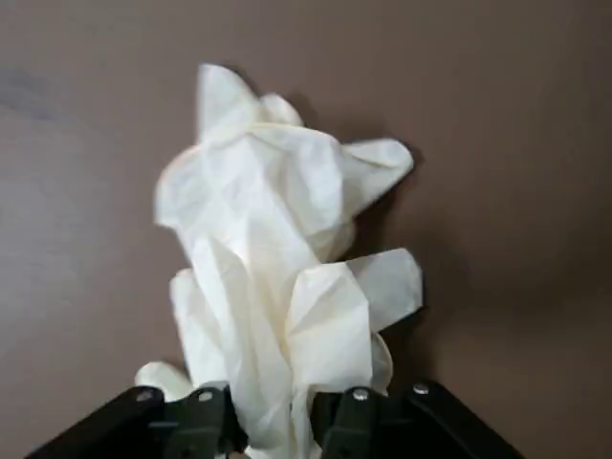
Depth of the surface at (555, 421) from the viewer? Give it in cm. Around 17.8 cm
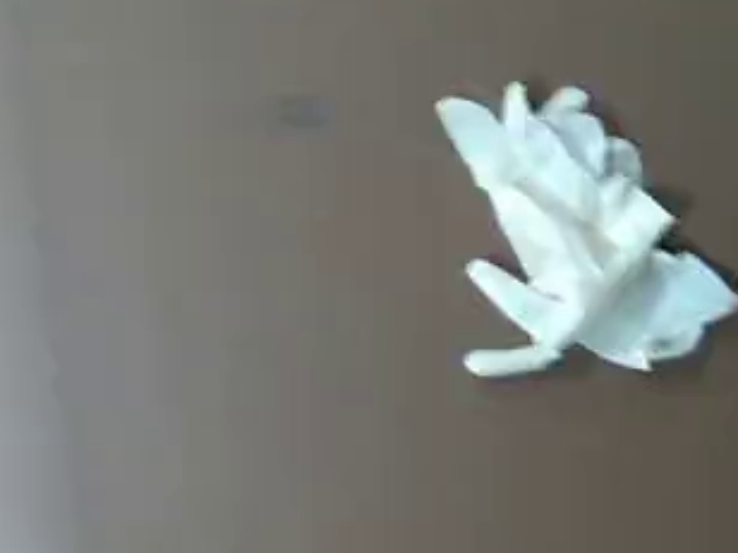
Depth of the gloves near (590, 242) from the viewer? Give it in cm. Around 57.7 cm
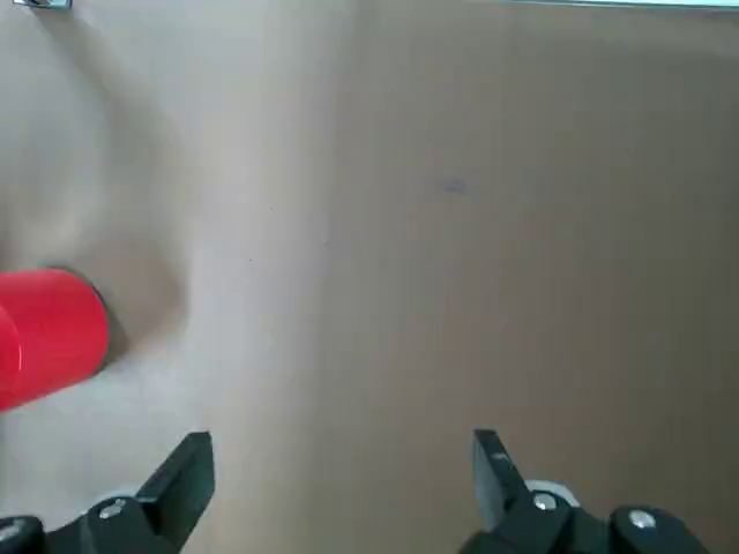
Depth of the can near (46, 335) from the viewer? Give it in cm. Around 55.8 cm
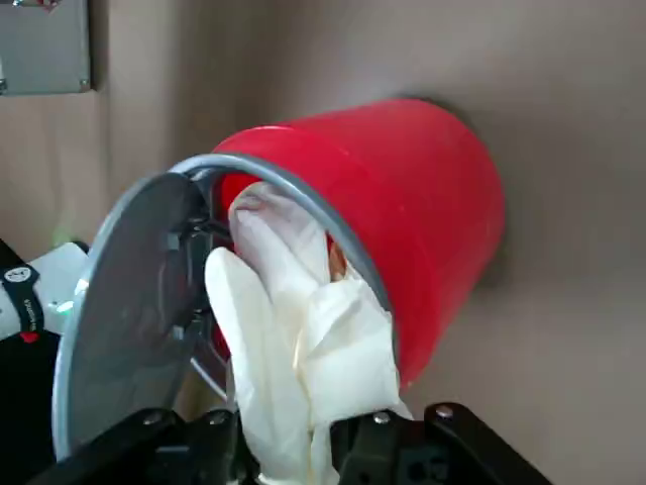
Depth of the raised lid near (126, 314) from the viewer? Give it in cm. Around 17.1 cm
